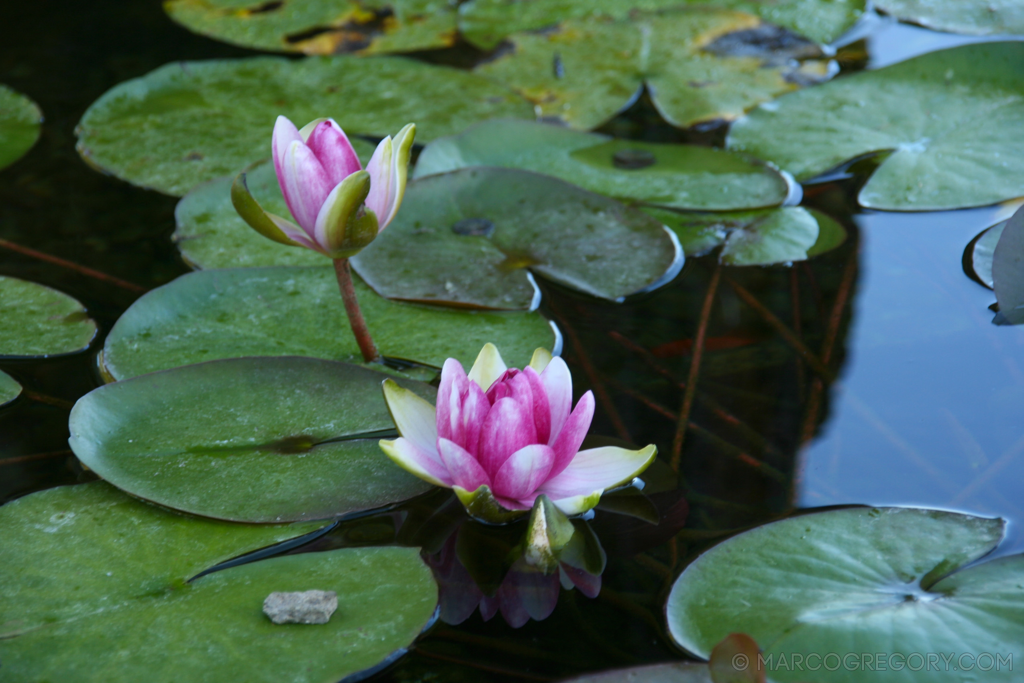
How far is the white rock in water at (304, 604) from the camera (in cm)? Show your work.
Opposite edges: (262, 607), (337, 606)
True span ≈ 3.9 cm
Apparent span = √((337 - 262)² + (607 - 606)²) = 75 px
Focal length ≈ 3470 px
Depth = focal length × true span / apparent span = 3470 × 3.9 / 75 = 180.4 cm
